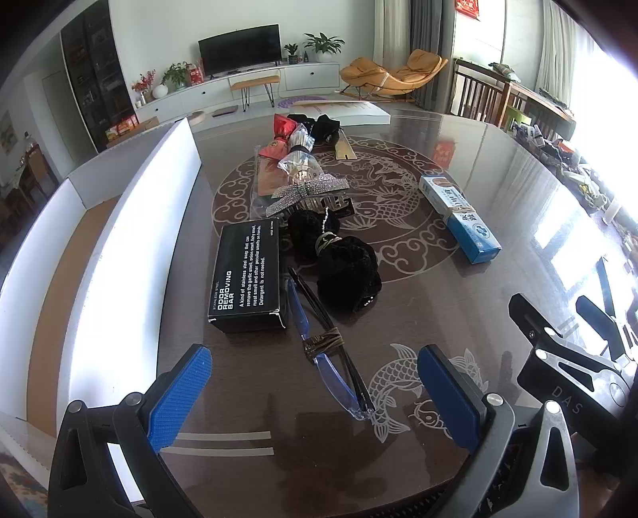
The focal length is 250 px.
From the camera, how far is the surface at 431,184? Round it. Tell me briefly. The depth of the surface at 431,184 is 28 cm.
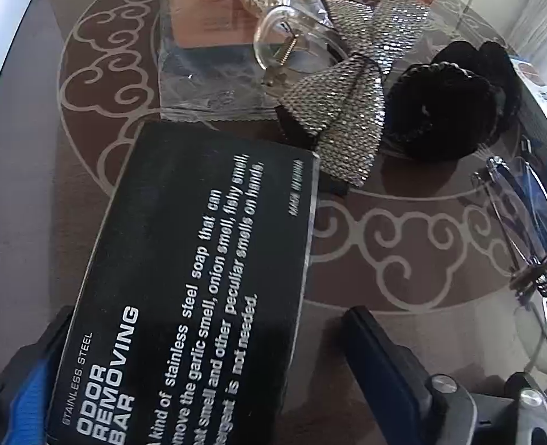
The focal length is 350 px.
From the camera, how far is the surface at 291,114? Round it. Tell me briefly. The depth of the surface at 291,114 is 12 cm.
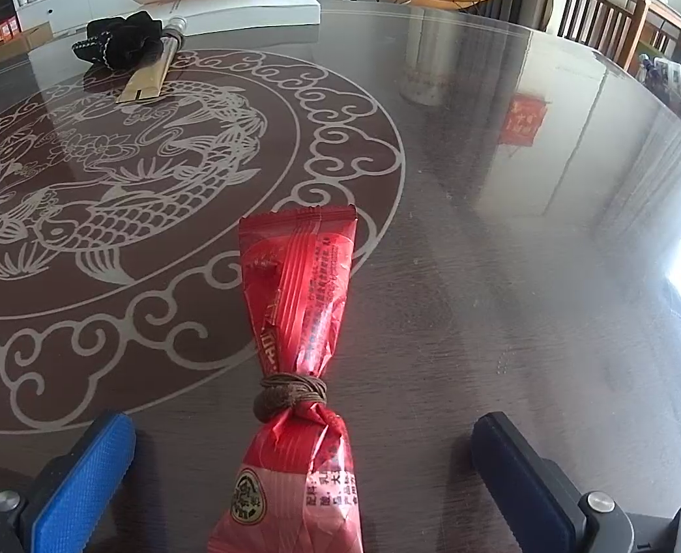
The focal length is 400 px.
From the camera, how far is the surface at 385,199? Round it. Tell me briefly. The depth of the surface at 385,199 is 18 cm.
